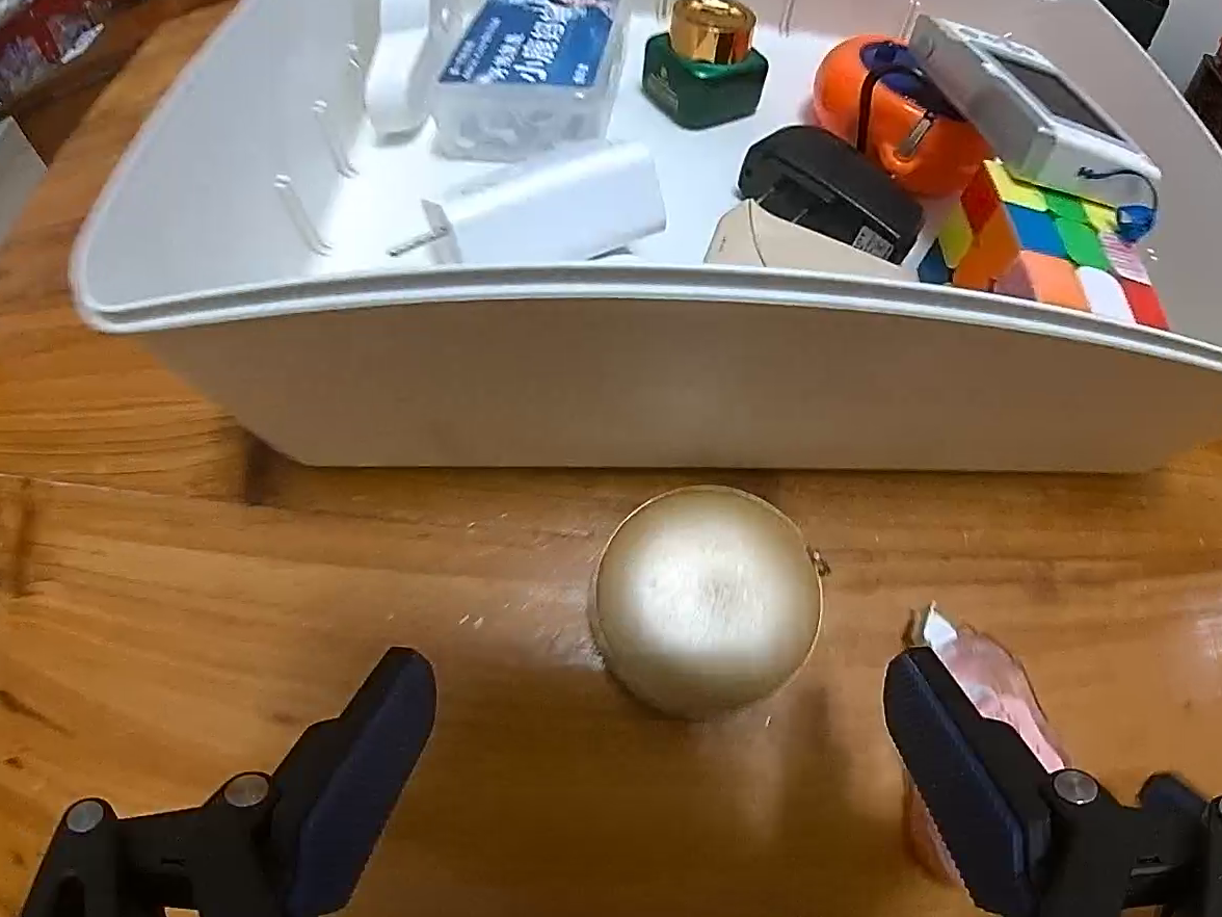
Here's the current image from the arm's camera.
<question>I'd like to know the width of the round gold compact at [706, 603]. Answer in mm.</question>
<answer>52</answer>
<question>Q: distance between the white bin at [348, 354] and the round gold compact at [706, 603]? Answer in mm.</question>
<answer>88</answer>
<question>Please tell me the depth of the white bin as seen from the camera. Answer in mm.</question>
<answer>94</answer>
